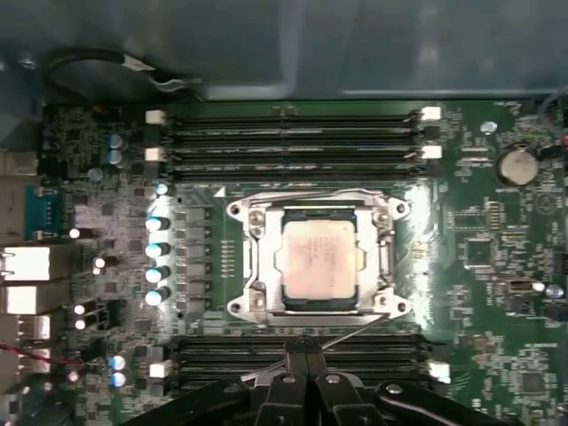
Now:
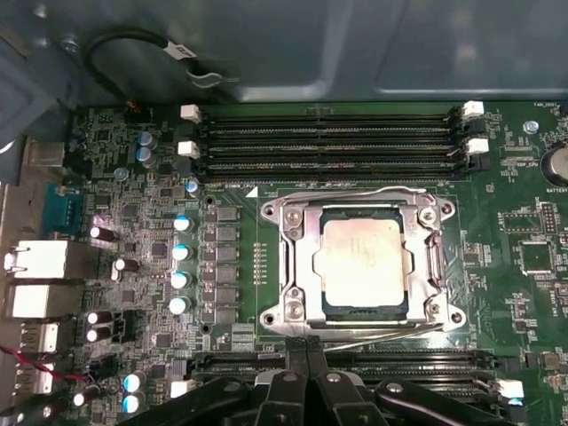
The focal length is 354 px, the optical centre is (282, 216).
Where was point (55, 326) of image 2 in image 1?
[47, 317]
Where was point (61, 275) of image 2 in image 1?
[47, 278]
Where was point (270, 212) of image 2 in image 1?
[236, 211]
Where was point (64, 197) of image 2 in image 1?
[43, 198]
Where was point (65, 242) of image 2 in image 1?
[47, 248]
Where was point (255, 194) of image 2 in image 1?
[222, 194]
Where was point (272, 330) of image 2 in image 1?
[238, 317]
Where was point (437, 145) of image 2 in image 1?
[397, 147]
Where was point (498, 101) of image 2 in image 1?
[460, 100]
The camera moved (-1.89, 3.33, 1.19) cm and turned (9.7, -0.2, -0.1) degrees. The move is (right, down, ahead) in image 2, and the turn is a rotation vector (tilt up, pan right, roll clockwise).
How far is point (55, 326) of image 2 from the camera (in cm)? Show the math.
In image 1: (47, 317)
Lens distortion: small
Without the rotation = (47, 317) rotated by (-9.7, 0.2, 0.1) degrees = (33, 385)
Disparity in y = 385 − 326 = 59 px
Pixels from centre = 385 − 216 = 169 px
Depth = (focal length × move down − pixels from centre × move ahead) ÷ disparity = (354 × 3.33 − 169 × 1.19) ÷ 59 = (1178.82 − 201.11) ÷ 59 = 977.71 ÷ 59 = 16.6 cm
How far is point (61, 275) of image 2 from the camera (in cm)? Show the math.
In image 1: (47, 278)
Lens distortion: small
Without the rotation = (47, 278) rotated by (-9.7, 0.2, 0.1) degrees = (38, 342)
Disparity in y = 342 − 275 = 67 px
Pixels from centre = 342 − 216 = 126 px
Depth = (focal length × move down − pixels from centre × move ahead) ÷ disparity = (354 × 3.33 − 126 × 1.19) ÷ 67 = (1178.82 − 149.94) ÷ 67 = 1028.88 ÷ 67 = 15.4 cm
